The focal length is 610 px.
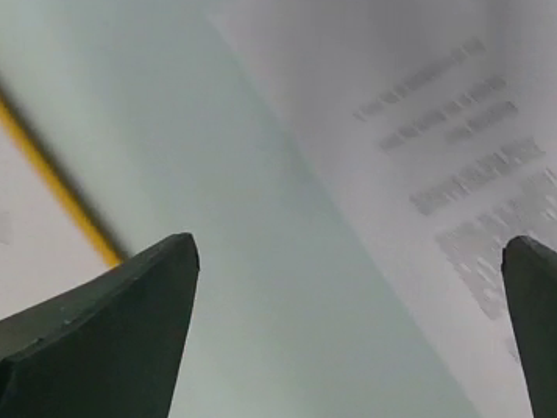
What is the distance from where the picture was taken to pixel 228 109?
0.706ft

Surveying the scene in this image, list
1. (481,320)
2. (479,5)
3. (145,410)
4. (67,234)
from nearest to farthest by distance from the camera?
(145,410), (479,5), (481,320), (67,234)

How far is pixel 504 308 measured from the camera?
0.212 meters

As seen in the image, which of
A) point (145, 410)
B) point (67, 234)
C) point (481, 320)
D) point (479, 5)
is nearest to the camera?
point (145, 410)

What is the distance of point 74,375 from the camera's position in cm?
9.1

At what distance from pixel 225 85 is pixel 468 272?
4.22 inches

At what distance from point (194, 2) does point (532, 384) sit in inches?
6.11

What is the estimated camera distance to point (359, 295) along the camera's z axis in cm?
22.9

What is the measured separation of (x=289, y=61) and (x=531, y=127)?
0.267 feet

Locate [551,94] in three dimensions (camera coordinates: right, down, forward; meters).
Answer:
(0.084, -0.035, 0.179)

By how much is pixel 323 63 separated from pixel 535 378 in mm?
119

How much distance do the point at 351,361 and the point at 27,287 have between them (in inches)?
5.60

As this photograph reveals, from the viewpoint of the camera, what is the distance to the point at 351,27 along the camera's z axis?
19.1 cm

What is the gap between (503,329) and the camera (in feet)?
0.707

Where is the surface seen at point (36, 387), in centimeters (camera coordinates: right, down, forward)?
(-3.0, 2.2, 8.1)

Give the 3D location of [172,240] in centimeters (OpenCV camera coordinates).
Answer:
(-2.4, 0.7, 14.2)

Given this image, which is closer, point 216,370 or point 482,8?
point 482,8

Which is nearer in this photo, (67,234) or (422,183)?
(422,183)

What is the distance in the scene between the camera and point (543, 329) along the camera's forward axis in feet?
0.376

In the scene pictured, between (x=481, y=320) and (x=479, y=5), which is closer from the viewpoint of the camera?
(x=479, y=5)

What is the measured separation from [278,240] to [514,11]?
11.5cm

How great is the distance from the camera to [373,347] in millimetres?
236

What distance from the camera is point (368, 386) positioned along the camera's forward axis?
0.244 m
